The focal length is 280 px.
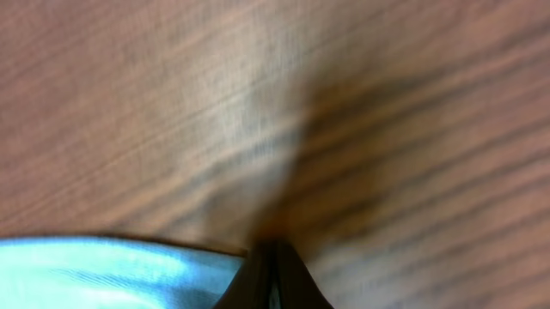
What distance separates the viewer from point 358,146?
8.9cm

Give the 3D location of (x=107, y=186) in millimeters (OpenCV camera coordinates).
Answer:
(-59, 12, 100)

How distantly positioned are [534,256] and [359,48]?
0.087m

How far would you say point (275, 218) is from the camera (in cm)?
9.5

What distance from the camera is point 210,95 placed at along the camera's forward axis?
0.296 feet

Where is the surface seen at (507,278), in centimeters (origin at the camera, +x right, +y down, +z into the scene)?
(7.8, 4.1, 9.1)

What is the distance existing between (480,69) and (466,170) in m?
0.030

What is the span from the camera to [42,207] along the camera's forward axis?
104mm

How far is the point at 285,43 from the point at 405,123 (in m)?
0.044

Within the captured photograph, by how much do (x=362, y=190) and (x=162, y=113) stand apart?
0.232 ft

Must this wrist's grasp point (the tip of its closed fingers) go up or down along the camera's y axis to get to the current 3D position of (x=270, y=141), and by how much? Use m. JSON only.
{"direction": "up", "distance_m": 0.039}

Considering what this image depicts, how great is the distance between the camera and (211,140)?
0.093m

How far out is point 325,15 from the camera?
0.083m

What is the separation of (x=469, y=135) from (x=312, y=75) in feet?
0.169

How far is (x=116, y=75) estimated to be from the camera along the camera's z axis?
9.2 centimetres

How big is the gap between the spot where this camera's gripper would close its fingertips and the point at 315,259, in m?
0.016

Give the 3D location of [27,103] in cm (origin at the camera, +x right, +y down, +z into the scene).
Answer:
(-8.6, -1.8, 9.7)

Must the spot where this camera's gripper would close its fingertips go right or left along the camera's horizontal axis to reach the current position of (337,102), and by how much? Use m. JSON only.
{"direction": "right", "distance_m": 0.020}

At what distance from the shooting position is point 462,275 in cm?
9.3

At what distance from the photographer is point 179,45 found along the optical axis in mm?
88

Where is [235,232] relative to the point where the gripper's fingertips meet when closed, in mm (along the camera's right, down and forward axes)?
(-13, -7, 3)
